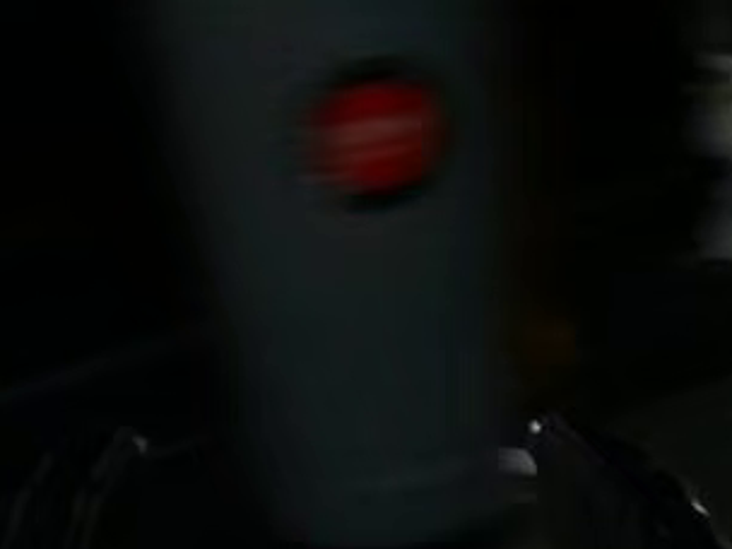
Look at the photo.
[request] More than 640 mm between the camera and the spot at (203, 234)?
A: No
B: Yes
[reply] A: No
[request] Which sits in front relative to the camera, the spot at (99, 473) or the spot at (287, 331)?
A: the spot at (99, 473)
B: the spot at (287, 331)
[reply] A: the spot at (99, 473)
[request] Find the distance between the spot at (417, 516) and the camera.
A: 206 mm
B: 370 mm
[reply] B: 370 mm
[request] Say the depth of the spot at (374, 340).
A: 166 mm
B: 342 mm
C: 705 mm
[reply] B: 342 mm
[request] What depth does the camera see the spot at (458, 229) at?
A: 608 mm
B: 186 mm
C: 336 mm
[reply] C: 336 mm
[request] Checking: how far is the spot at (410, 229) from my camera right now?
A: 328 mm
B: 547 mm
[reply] A: 328 mm
